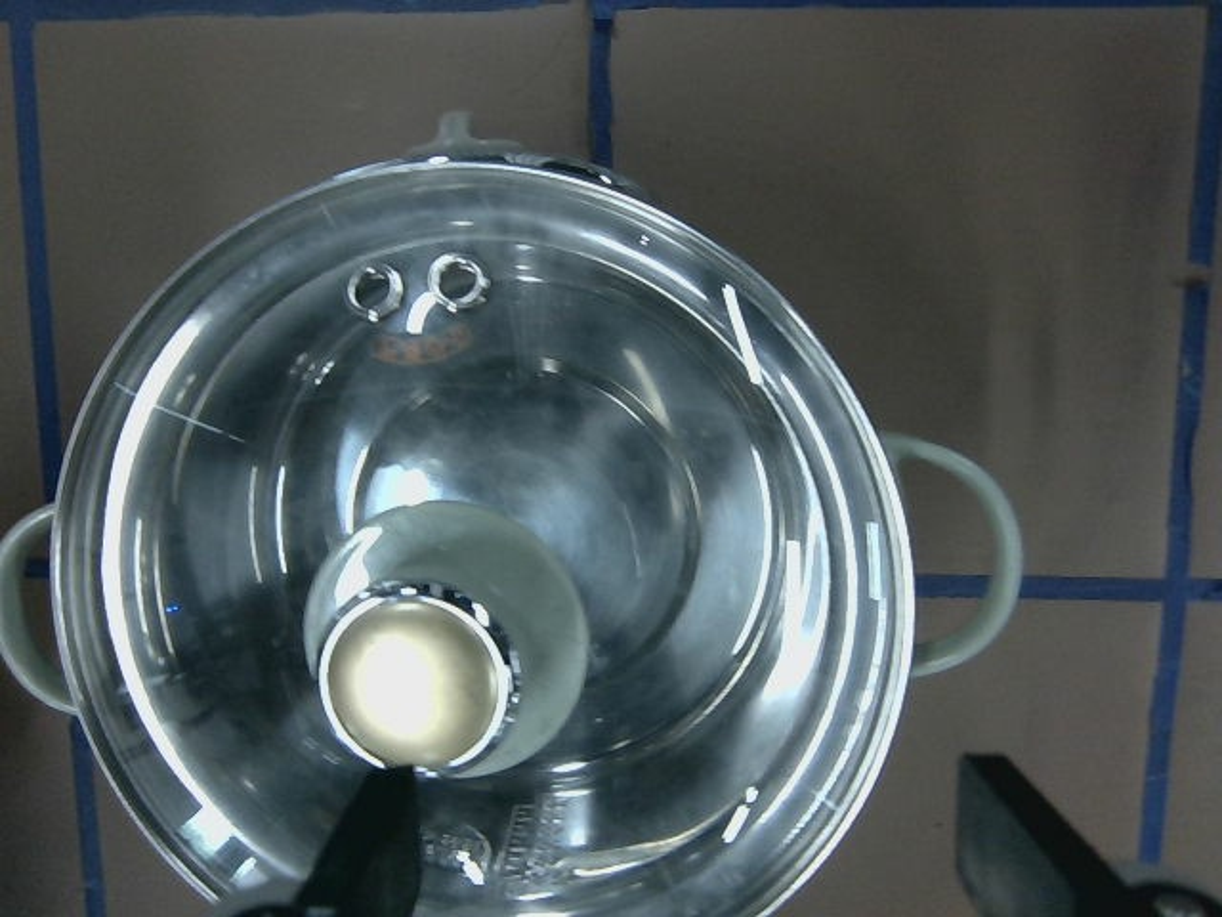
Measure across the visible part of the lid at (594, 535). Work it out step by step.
True size ≈ 23.7 cm
Edges: (56, 535), (904, 535)
Apparent size = 904 - 56 = 848 px
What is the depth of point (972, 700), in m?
0.381
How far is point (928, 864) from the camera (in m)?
0.392
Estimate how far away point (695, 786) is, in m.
0.291
